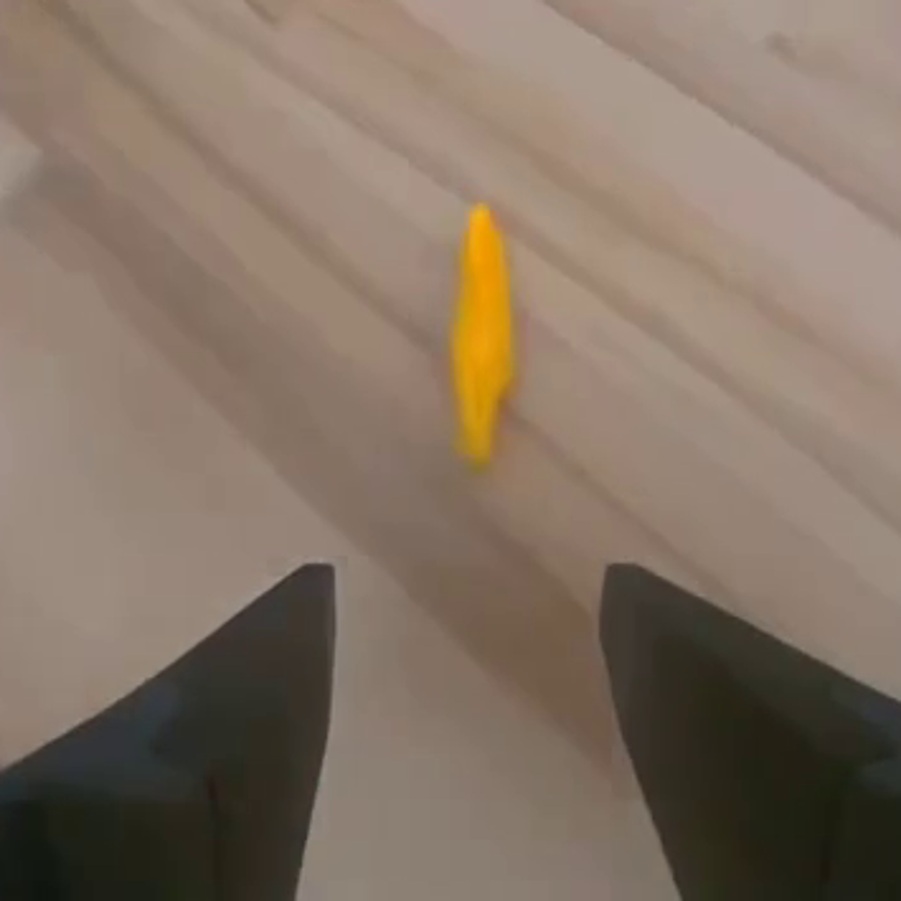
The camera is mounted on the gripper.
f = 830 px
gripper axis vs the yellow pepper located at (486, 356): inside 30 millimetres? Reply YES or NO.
YES
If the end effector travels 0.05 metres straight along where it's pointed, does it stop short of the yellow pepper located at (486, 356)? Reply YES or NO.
YES
